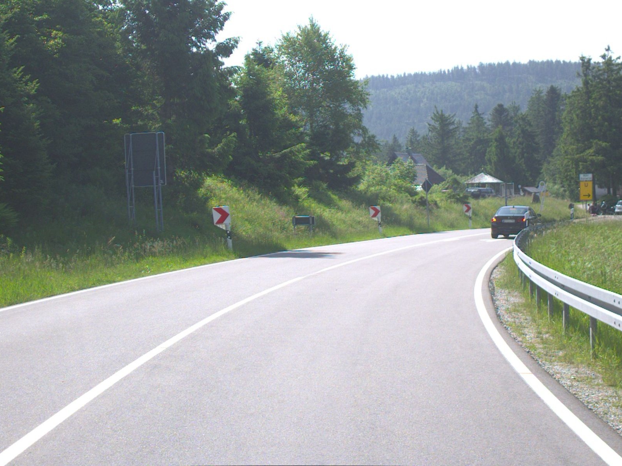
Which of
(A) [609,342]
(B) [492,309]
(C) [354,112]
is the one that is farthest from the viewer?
(C) [354,112]

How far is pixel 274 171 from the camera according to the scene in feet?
200

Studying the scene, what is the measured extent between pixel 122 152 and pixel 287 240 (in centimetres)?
638

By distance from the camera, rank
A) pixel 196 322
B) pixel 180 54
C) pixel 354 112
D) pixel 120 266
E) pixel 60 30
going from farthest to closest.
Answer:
pixel 354 112, pixel 180 54, pixel 60 30, pixel 120 266, pixel 196 322

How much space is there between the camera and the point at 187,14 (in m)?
47.8

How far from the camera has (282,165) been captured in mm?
60935

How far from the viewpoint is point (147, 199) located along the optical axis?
1756 inches

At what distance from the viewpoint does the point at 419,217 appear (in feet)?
251

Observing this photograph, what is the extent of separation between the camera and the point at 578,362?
13607mm

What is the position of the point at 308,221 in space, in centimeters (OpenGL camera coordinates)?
(-8, 45, -5476)

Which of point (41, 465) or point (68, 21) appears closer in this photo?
point (41, 465)

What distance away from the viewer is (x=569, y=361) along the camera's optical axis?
13758 millimetres

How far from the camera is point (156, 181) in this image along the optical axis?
1589 inches

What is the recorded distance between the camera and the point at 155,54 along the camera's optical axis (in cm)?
4675

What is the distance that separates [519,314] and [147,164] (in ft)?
74.5

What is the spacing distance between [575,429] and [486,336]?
6.64 metres

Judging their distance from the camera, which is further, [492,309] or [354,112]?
[354,112]

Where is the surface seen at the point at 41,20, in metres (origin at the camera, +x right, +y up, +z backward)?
(-8.22, 6.45, -40.52)

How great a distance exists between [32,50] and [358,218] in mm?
28790

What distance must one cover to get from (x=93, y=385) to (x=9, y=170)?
1964 cm

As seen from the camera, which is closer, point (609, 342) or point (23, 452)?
point (23, 452)

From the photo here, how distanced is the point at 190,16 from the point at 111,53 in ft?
11.0

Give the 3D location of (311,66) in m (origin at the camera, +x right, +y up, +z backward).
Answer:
(0.01, 9.77, -78.65)
